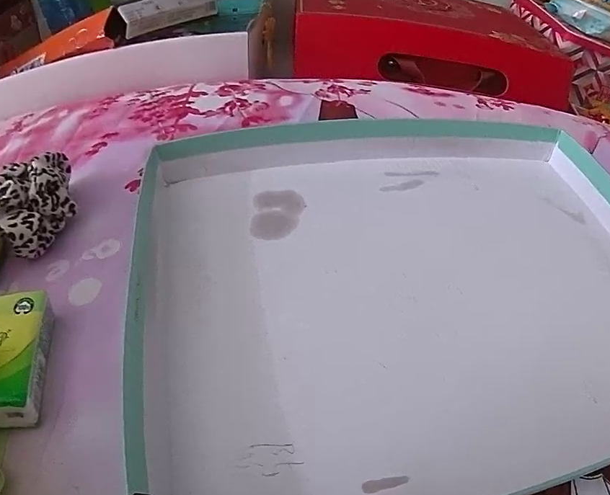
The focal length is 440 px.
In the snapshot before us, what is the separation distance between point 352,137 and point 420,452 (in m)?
0.199

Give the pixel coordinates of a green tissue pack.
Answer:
[7,358]

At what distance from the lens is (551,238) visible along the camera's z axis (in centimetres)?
24.5

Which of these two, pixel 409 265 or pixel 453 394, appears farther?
pixel 409 265

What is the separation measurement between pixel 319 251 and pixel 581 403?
14.9cm

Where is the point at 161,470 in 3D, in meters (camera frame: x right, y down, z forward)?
(-0.057, 0.082, 0.148)

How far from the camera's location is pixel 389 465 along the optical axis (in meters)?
0.149

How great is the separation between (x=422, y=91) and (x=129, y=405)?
35.5 centimetres

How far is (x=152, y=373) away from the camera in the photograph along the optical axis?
7.05 inches

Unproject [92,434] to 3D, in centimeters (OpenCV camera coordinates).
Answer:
(-9.1, 7.2, 15.9)

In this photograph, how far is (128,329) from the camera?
16.4 cm

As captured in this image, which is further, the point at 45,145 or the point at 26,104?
the point at 26,104

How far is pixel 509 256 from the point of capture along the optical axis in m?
0.231

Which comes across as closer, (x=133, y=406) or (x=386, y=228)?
(x=133, y=406)

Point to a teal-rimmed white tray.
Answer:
(137, 322)

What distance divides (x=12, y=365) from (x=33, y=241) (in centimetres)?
8.6

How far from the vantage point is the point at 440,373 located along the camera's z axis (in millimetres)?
177

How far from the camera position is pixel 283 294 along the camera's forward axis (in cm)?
20.9

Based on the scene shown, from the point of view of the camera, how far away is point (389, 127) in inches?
11.13
